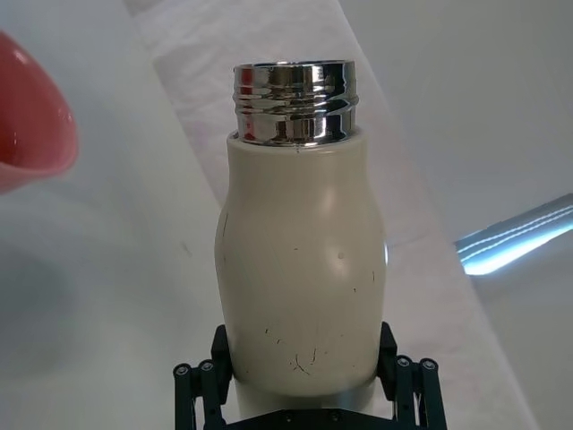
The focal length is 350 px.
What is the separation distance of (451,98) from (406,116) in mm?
89

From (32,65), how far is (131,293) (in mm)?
171

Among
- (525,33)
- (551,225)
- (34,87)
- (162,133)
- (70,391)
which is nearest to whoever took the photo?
(34,87)

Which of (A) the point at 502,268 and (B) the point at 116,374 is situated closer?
(B) the point at 116,374

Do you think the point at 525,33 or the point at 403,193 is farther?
the point at 525,33

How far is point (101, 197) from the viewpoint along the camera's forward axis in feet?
0.94

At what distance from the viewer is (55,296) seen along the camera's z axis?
20.5cm

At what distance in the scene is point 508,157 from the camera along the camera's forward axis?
0.68 metres

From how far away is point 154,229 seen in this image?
13.48 inches

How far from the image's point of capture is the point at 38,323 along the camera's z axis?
0.612 ft

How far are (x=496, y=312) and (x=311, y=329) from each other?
0.76m

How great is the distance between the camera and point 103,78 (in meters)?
0.38

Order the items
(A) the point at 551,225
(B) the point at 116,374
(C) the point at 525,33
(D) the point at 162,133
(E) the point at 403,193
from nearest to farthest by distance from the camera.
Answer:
(B) the point at 116,374
(D) the point at 162,133
(E) the point at 403,193
(C) the point at 525,33
(A) the point at 551,225

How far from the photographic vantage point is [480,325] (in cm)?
55.9

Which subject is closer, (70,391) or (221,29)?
(70,391)

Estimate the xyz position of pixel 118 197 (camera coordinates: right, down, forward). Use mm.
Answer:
(-150, -20, 309)

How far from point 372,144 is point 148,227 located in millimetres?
369

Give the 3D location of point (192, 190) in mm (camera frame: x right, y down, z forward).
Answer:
(-133, -41, 482)

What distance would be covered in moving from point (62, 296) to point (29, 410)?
2.51 inches

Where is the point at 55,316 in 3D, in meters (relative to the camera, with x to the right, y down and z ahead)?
(-0.133, 0.055, 0.199)

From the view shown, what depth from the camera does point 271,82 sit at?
10.5 centimetres

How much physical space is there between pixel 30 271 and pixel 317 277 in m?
0.17

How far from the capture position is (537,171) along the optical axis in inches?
26.86
